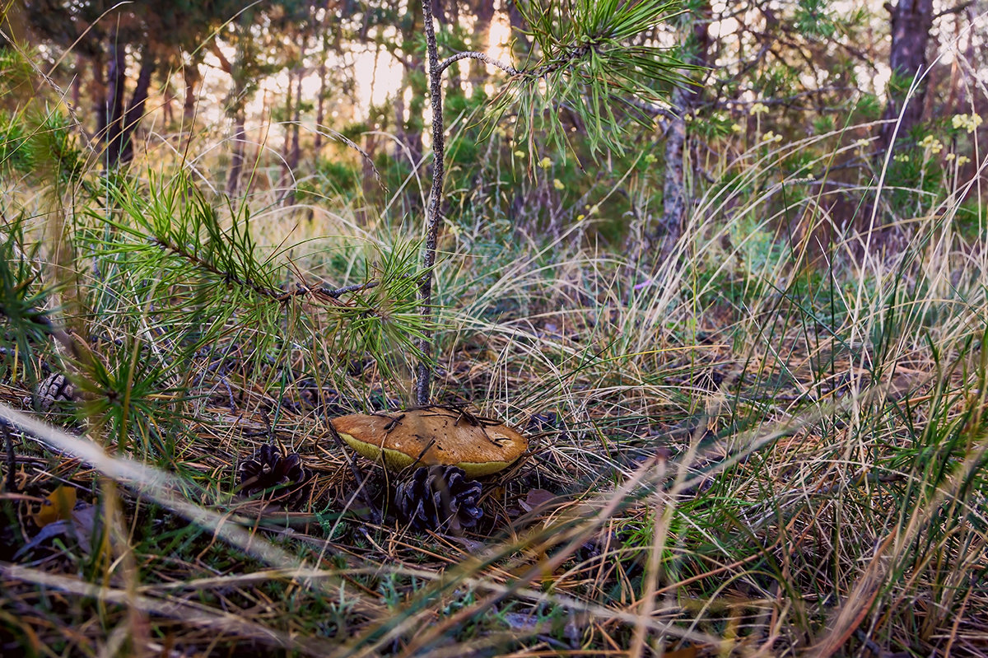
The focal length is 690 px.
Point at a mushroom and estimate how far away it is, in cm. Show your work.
Position in the image: (433, 440)
Endpoints: (336, 430), (525, 448)
Span in the image = √((525 − 336)² + (448 − 430)²) = 190 px
Real span ≈ 10.6 cm
Depth = focal length × real span / span in the image = 690 × 10.6 / 190 = 38.5 cm
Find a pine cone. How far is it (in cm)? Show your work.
Position in the image: (439, 499)
Endpoints: (394, 496), (477, 502)
Span in the image = √((477 − 394)² + (502 − 496)²) = 83 px
Real span ≈ 4.6 cm
Depth = focal length × real span / span in the image = 690 × 4.6 / 83 = 38.2 cm
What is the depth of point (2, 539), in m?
0.280
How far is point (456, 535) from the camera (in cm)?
38.0
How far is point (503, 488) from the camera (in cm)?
42.6
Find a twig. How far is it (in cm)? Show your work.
Position in the image: (481, 58)
Endpoints: (444, 59), (522, 71)
Span in the image = √((522 − 444)² + (71 − 59)²) = 79 px
Real span ≈ 4.5 cm
Depth = focal length × real span / span in the image = 690 × 4.5 / 79 = 39.3 cm
